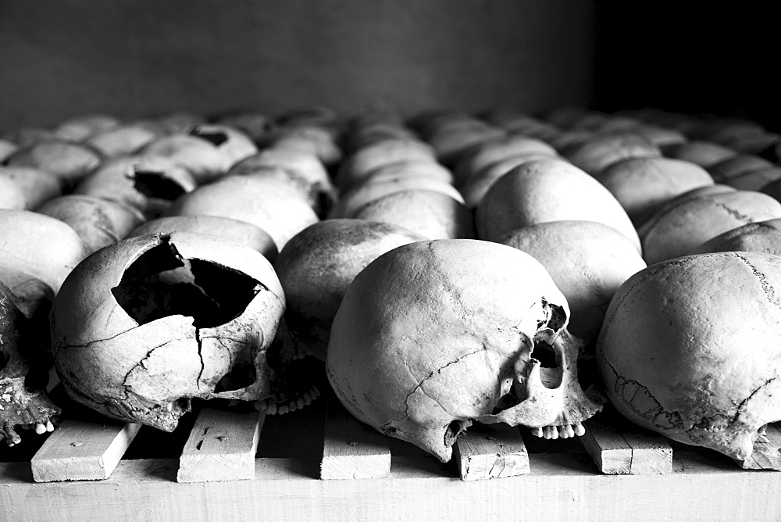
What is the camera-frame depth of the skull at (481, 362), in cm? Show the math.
Edge pixels: (327, 348), (580, 346)
True size across the line of sight ≈ 17.0 cm
Size in the image = √((580 - 327)² + (348 - 346)²) = 253 px
Focal length ≈ 650 px
Depth = focal length · true size / size in the image = 650 · 17.0 / 253 = 43.7 cm
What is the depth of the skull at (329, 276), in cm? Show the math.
Edge pixels: (407, 229), (304, 352)
True size across the line of sight ≈ 13.8 cm
Size in the image = √((407 - 304)² + (352 - 229)²) = 160 px
Depth = focal length · true size / size in the image = 650 · 13.8 / 160 = 56.1 cm
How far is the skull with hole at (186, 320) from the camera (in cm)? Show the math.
Edge pixels: (51, 341), (291, 341)
True size across the line of sight ≈ 17.6 cm
Size in the image = 291 - 51 = 240 px
Depth = focal length · true size / size in the image = 650 · 17.6 / 240 = 47.7 cm
